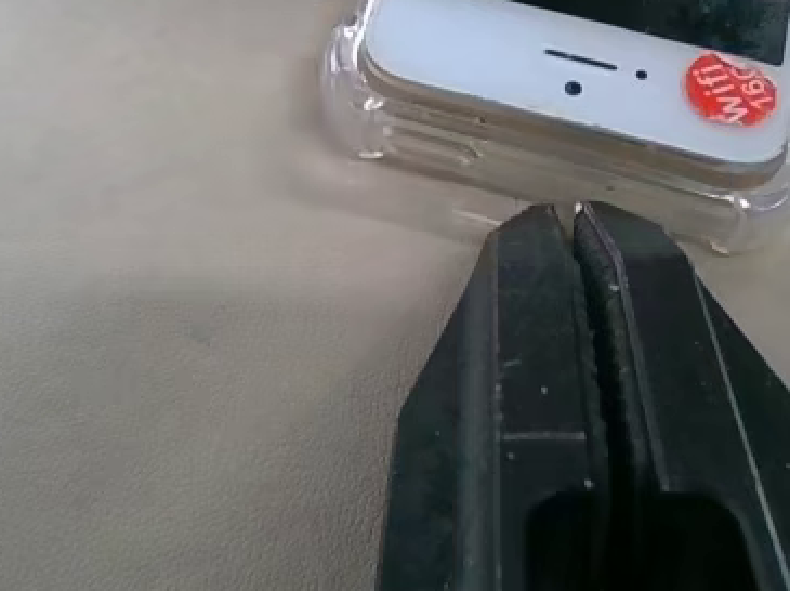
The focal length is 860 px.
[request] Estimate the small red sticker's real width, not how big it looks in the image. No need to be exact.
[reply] 12 millimetres
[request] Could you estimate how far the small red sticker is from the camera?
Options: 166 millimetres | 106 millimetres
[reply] 106 millimetres
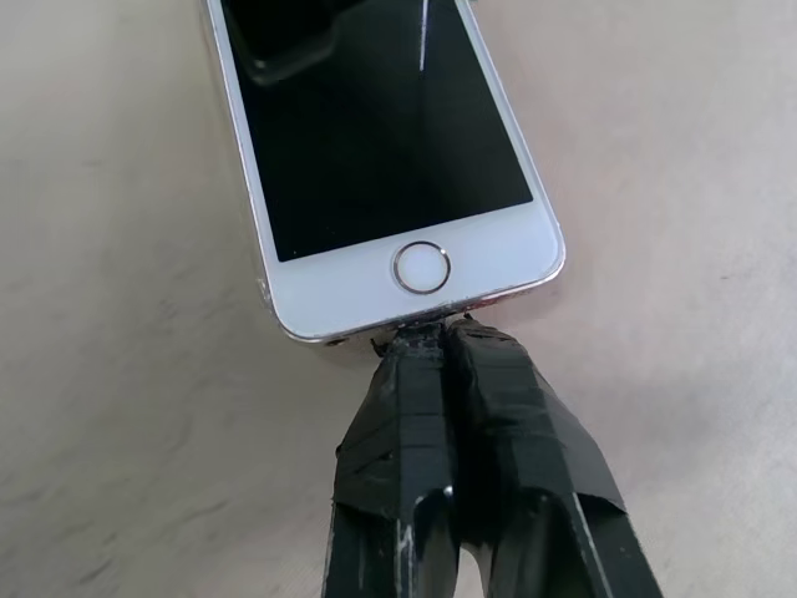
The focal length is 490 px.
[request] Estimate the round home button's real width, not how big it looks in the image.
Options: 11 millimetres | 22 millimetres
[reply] 11 millimetres
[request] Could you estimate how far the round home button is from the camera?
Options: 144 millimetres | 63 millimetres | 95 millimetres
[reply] 95 millimetres
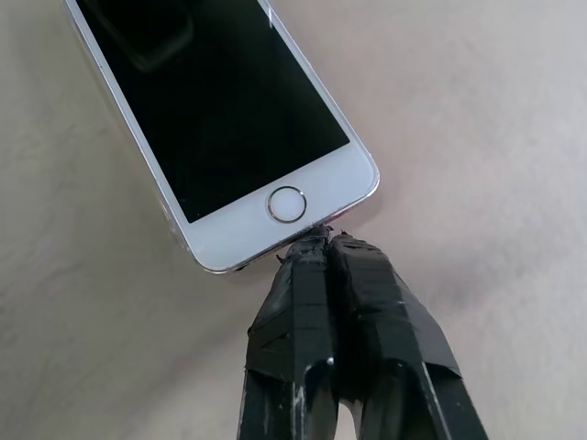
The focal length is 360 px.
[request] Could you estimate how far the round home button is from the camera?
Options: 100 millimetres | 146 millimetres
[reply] 100 millimetres
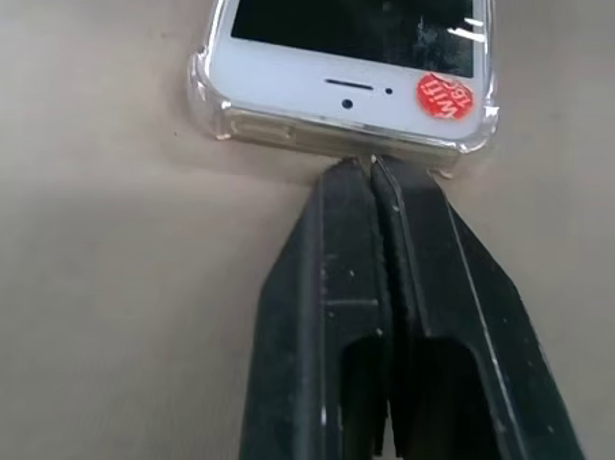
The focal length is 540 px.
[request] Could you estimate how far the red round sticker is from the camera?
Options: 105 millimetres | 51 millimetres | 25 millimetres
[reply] 105 millimetres
